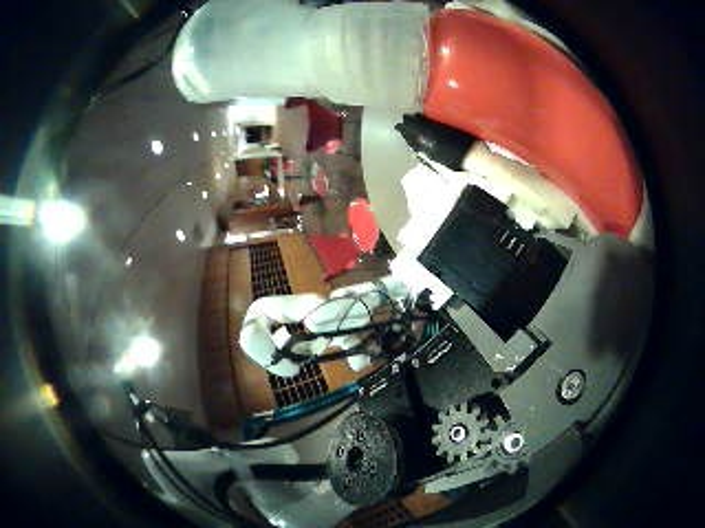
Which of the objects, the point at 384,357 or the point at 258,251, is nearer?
the point at 384,357

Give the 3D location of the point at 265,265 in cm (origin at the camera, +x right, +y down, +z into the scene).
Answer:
(-206.1, 13.7, 385.9)

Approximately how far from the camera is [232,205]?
5.134m

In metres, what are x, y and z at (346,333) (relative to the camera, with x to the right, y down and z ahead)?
(-0.007, 0.182, 0.395)

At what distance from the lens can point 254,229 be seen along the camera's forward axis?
4.890 meters

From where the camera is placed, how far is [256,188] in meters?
5.351

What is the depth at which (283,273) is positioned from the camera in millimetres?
3779

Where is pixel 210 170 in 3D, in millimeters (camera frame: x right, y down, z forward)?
(-4072, -2610, 3603)

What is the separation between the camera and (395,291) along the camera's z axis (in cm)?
63.6

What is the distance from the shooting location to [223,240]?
4.416 metres

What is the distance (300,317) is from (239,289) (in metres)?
3.659

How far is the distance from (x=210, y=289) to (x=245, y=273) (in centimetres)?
90.8

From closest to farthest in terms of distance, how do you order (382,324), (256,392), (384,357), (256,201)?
1. (382,324)
2. (384,357)
3. (256,392)
4. (256,201)

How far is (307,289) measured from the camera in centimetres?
361.1

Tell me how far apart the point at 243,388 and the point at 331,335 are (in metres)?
3.087

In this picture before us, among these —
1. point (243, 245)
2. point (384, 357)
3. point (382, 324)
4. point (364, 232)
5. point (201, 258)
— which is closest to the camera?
point (382, 324)

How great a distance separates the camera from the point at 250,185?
5.244m

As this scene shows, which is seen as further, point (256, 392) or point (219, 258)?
point (219, 258)

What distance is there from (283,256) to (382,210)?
3.942 m

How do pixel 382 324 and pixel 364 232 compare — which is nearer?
pixel 382 324

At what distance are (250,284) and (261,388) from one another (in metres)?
2.158

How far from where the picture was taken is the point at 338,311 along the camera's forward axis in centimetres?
44.3

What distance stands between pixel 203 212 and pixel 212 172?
4.346 feet
